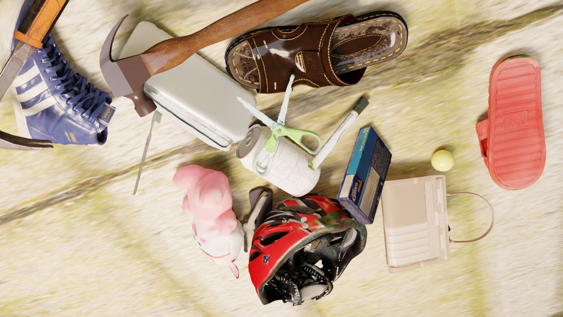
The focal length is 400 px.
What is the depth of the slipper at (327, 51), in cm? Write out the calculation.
Edge pixels: (225, 67), (407, 39)
True span across the view ≈ 26.3 cm
Apparent span = √((407 - 225)² + (67 - 39)²) = 184 px
Distance = focal length · true span / apparent span = 400 · 26.3 / 184 = 57.2 cm
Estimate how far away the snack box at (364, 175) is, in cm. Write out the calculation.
Edge pixels: (377, 133), (353, 216)
True span across the view ≈ 14.6 cm
Apparent span = √((377 - 353)² + (216 - 133)²) = 86 px
Distance = focal length · true span / apparent span = 400 · 14.6 / 86 = 67.9 cm
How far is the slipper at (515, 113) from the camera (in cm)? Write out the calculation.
Edge pixels: (506, 57), (515, 190)
True span across the view ≈ 23.0 cm
Apparent span = √((515 - 506)² + (190 - 57)²) = 133 px
Distance = focal length · true span / apparent span = 400 · 23.0 / 133 = 69.2 cm
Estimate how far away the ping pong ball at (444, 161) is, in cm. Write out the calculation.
Edge pixels: (430, 160), (454, 160)
True span across the view ≈ 4.3 cm
Apparent span = 454 - 430 = 24 px
Distance = focal length · true span / apparent span = 400 · 4.3 / 24 = 71.7 cm
